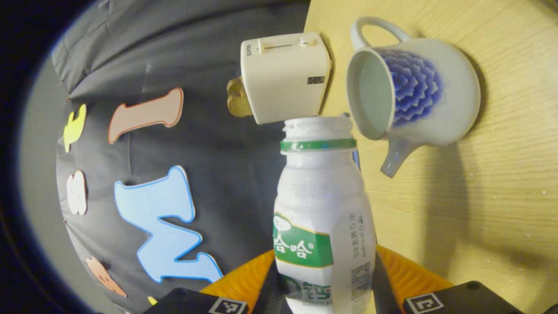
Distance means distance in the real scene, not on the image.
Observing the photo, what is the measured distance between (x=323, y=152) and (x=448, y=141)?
0.367 ft

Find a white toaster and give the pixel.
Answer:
[284, 77]

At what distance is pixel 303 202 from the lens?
0.086m

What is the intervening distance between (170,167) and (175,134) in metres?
0.113

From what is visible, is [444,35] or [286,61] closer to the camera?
[444,35]

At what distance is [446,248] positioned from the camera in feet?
0.499

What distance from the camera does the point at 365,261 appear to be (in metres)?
0.085

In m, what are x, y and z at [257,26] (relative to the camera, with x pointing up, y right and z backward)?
(0.542, -0.111, -0.603)

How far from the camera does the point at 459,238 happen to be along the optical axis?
5.23 inches

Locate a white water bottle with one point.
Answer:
(323, 214)

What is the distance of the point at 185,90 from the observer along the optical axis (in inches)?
24.06

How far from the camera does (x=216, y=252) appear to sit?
485 mm

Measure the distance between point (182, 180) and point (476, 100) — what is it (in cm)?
62.4

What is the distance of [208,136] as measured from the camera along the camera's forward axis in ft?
1.845

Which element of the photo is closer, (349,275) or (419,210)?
(349,275)

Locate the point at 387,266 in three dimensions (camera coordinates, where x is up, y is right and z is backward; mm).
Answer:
(-72, 58, -87)

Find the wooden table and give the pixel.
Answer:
[519,195]

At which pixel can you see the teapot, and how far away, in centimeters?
[416,96], 9.8 centimeters

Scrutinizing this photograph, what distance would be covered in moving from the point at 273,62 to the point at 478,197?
0.391 meters

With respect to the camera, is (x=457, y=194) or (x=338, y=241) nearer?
(x=338, y=241)

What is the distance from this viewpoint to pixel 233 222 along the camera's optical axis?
50.3 cm
